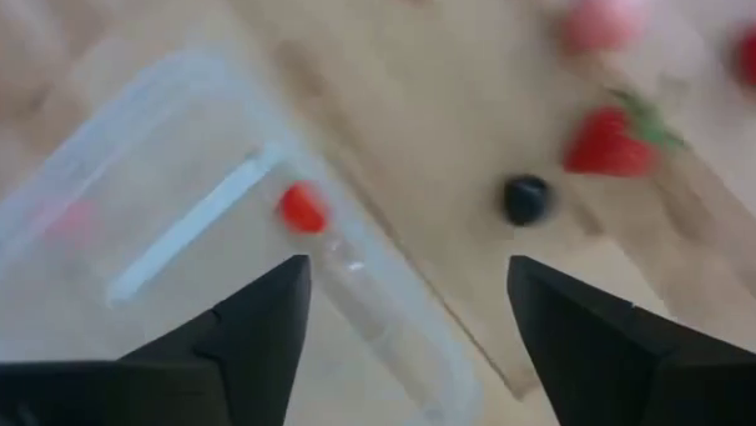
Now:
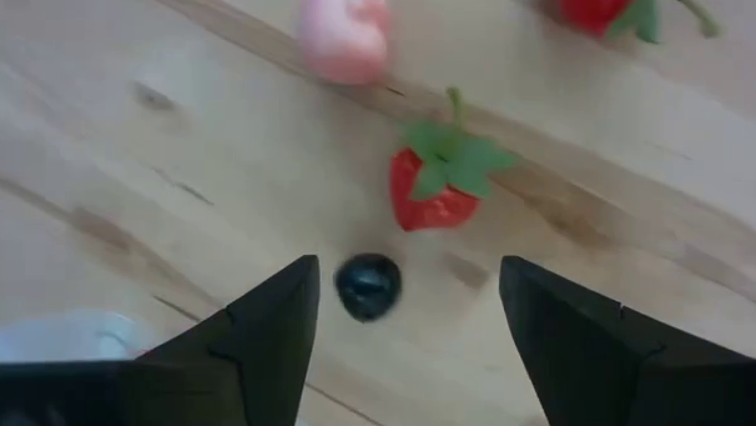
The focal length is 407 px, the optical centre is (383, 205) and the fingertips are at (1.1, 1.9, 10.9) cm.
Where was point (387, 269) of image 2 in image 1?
[547, 192]
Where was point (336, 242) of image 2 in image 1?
[503, 162]
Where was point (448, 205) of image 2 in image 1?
[638, 154]
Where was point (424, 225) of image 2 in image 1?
[596, 168]
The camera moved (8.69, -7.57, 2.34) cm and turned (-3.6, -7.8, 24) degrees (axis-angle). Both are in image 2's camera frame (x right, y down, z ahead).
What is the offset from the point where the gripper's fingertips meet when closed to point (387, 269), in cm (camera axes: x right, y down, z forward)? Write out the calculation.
Same point in image 1: (547, 192)
Lens distortion: small
With the camera's turn undone = (547, 192) rotated by (3.6, 7.8, -24) degrees = (589, 83)
Parallax in x = 589 - 387 = 202 px
Pixels from centre = 589 - 383 = 206 px
Depth = (focal length * move right - pixels from centre * move ahead) / parallax = (407 * 8.69 - 206 * 2.34) / 202 = (3536.83 - 482.04) / 202 = 3054.79 / 202 = 15.1 cm
Right of the camera = (x - centre x) * depth / focal length = (387 - 383) * 15.1 / 407 = 0.1 cm
Down from the camera = (y - centre y) * depth / focal length = (269 - 205) * 15.1 / 407 = 2.4 cm
Offset = (right, down, depth) - fingertips = (0.1, 2.4, 15.1) - (1.1, 1.9, 10.9) = (-1.0, 0.5, 4.2) cm
Would the fingertips close on that exact spot? no
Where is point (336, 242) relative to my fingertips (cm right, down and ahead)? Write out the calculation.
Same point in image 1: (503, 162)
Lens distortion: small
With the camera's turn undone = (503, 162) rotated by (3.6, 7.8, -24) degrees = (531, 74)
Parallax in x = 531 - 336 = 195 px
Pixels from centre = 531 - 383 = 148 px
Depth = (focal length * move right - pixels from centre * move ahead) / parallax = (407 * 8.69 - 148 * 2.34) / 195 = (3536.83 - 346.32) / 195 = 3190.51 / 195 = 16.4 cm
Right of the camera = (x - centre x) * depth / focal length = (336 - 383) * 16.4 / 407 = -1.9 cm
Down from the camera = (y - centre y) * depth / focal length = (242 - 205) * 16.4 / 407 = 1.5 cm
Offset = (right, down, depth) - fingertips = (-1.9, 1.5, 16.4) - (1.1, 1.9, 10.9) = (-3.0, -0.4, 5.5) cm
Would the fingertips close on that exact spot? no
